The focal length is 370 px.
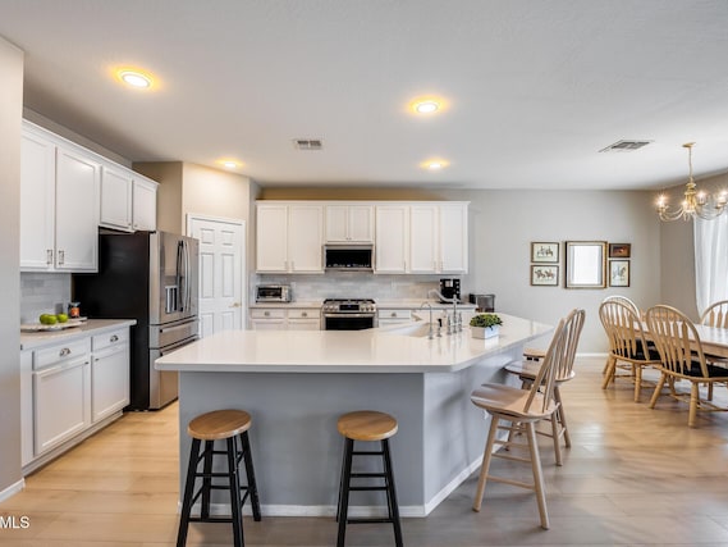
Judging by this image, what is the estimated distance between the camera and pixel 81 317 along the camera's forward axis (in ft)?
10.5

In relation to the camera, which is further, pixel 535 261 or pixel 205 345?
pixel 535 261

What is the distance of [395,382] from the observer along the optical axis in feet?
6.49

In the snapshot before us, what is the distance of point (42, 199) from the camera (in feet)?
8.33

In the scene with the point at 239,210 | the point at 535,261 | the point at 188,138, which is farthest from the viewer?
the point at 535,261

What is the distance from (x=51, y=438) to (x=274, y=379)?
172 centimetres

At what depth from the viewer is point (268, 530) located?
183 cm

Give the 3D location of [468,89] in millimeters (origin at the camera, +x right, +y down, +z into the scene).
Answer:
(712, -1260, 2583)

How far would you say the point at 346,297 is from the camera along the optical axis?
5525 millimetres

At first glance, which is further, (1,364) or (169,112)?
(169,112)

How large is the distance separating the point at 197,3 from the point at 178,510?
2569 mm

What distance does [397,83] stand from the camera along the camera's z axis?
250 centimetres

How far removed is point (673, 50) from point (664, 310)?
2.40m

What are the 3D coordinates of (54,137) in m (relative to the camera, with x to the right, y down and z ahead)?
(-2.25, -0.98, 2.60)

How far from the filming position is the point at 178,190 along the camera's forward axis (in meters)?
4.19

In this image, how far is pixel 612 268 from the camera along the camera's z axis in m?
5.79

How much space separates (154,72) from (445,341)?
2.51 metres

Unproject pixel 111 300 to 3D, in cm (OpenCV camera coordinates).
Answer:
(-231, 24, 331)

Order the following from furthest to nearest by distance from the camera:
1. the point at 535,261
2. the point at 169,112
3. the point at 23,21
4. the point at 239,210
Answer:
1. the point at 535,261
2. the point at 239,210
3. the point at 169,112
4. the point at 23,21

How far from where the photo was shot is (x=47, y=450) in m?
2.34

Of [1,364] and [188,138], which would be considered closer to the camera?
[1,364]

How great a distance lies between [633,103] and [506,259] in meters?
3.07

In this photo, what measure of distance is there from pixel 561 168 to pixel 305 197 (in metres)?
3.40
